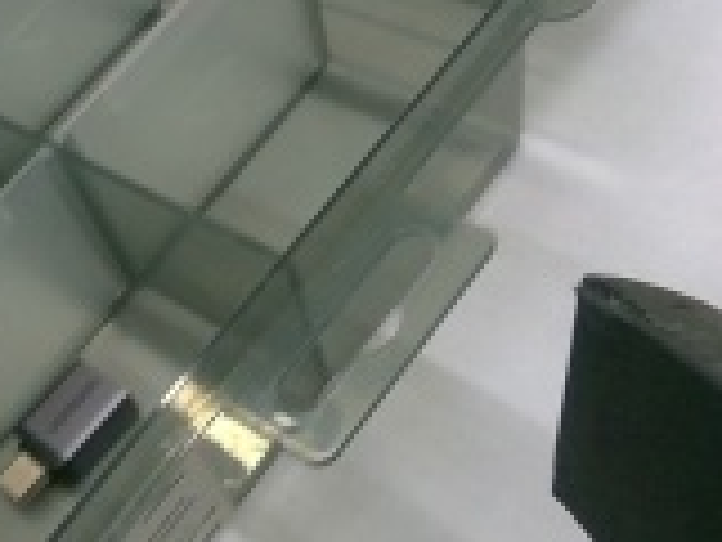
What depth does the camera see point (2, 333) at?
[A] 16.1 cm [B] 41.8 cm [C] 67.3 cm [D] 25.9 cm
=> A
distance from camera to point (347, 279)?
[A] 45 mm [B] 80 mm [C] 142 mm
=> C
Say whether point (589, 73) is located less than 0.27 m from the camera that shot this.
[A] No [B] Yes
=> B
